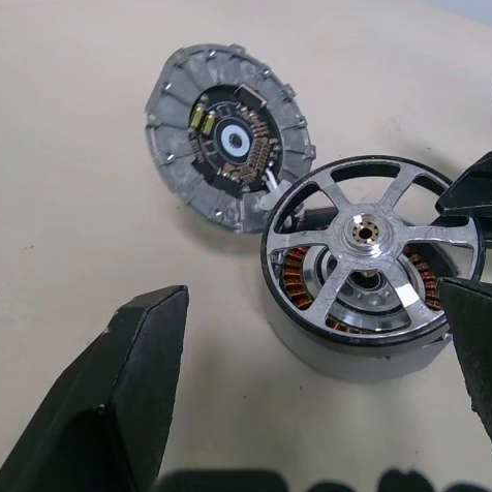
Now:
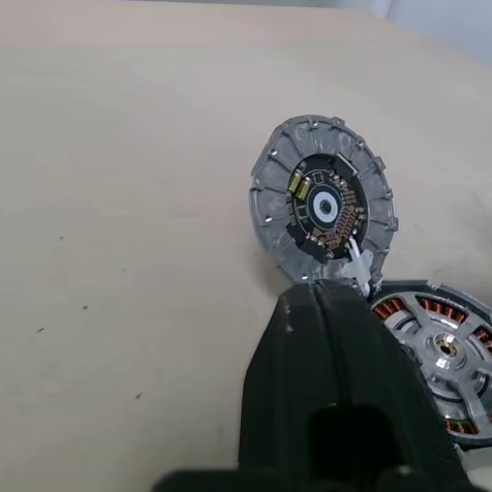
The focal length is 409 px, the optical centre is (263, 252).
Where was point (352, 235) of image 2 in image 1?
[269, 167]
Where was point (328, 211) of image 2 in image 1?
[238, 145]
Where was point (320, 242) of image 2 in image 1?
[234, 177]
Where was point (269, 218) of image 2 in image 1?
[170, 155]
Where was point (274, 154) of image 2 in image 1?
[168, 88]
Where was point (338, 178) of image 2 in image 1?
[246, 110]
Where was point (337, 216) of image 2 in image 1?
[249, 149]
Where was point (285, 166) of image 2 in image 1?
[183, 100]
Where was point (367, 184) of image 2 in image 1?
[278, 113]
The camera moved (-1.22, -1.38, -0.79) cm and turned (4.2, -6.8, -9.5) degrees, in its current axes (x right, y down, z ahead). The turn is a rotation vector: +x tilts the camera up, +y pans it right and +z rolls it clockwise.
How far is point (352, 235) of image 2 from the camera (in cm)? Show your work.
Same point in image 1: (269, 167)
Lens distortion: small
Without the rotation = (269, 167) rotated by (-4.2, 6.8, 9.5) degrees = (329, 203)
Shift in y = 203 - 235 = -32 px
Pixels from centre = 203 - 252 = -49 px
Depth = (focal length × move down - pixels from centre × move ahead) / shift = (409 × (-1.38) - (-49) × (-0.79)) / (-32) = (-564.42 - 38.71) / (-32) = -603.13 / (-32) = 18.8 cm
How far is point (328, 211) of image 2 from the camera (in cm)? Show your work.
Same point in image 1: (238, 145)
Lens distortion: small
Without the rotation = (238, 145) rotated by (-4.2, 6.8, 9.5) degrees = (302, 178)
Shift in y = 178 - 211 = -33 px
Pixels from centre = 178 - 252 = -74 px
Depth = (focal length × move down - pixels from centre × move ahead) / shift = (409 × (-1.38) - (-74) × (-0.79)) / (-33) = (-564.42 - 58.46) / (-33) = -622.88 / (-33) = 18.9 cm
